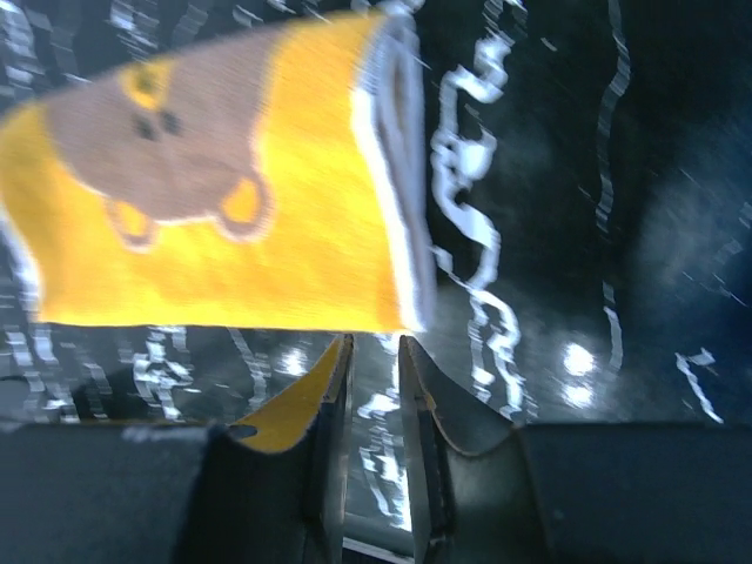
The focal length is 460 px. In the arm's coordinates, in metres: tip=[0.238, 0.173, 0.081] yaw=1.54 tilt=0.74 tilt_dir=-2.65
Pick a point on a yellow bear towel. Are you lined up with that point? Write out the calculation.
Yellow bear towel: at (230, 181)
Going straight down, the gripper lands at: (426, 306)
Error right in the image: about -0.094 m
Error up in the image: about 0.051 m
Image right, in the arm's axes = (cos(yaw), sin(yaw)) = (cos(1.54), sin(1.54)) = (0.031, 1.000)
Image up, in the arm's axes = (-sin(yaw), cos(yaw)) = (-1.000, 0.031)
Move = error right * image right + error up * image up = -0.094 * (0.031, 1.000) + 0.051 * (-1.000, 0.031) = (-0.054, -0.092) m
Target = tip + move = (0.238, 0.173) + (-0.054, -0.092) = (0.184, 0.081) m
Distance to move = sqrt((-0.054)^2 + (-0.092)^2) = 0.107 m
Lined up (within 0.02 m)? 0.107 >= 0.02, so no
